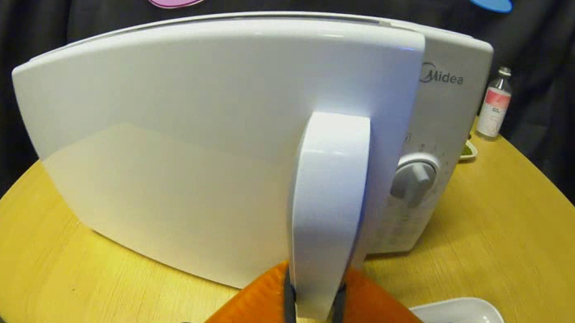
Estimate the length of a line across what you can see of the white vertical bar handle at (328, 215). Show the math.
Actual span ≈ 1.9 cm
Endpoints: (291, 211), (360, 220)
Span in the image = sqrt((360 - 291)^2 + (220 - 211)^2) = 70 px
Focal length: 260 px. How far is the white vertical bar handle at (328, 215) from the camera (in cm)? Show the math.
Depth = focal length * actual span / span in the image = 260 * 1.9 / 70 = 7.1 cm
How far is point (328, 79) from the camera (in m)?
0.074
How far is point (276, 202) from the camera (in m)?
0.107
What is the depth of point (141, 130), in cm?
9.2
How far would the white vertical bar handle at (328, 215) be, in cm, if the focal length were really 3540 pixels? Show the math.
Depth = focal length * actual span / span in the image = 3540 * 1.9 / 70 = 96.1 cm
